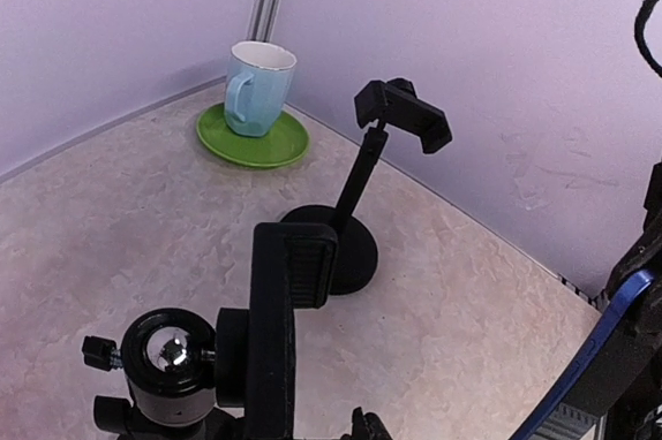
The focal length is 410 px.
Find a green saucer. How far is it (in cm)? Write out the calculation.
Position in the image: (284, 145)
Edges: (198, 130), (308, 144)
Apparent size = √((308 − 198)² + (144 − 130)²) = 111 px
Physical size ≈ 14.5 cm
Depth = focal length × physical size ÷ apparent size = 410 × 14.5 ÷ 111 = 53.6 cm
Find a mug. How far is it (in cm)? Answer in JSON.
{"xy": [261, 67], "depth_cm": 44.1}
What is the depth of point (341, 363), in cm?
34.3
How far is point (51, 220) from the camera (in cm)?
36.5
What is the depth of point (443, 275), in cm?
44.9
